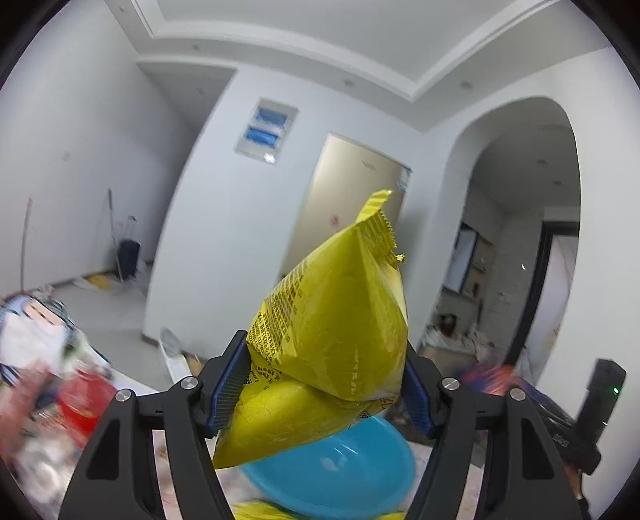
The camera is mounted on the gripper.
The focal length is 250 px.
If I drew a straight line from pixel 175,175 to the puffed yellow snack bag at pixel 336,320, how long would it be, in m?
I get 4.15 metres.
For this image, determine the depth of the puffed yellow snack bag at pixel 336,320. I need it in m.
It's 0.07 metres away.
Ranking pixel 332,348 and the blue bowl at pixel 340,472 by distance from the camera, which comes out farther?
It's the blue bowl at pixel 340,472.
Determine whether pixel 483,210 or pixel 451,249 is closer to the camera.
That's pixel 451,249.
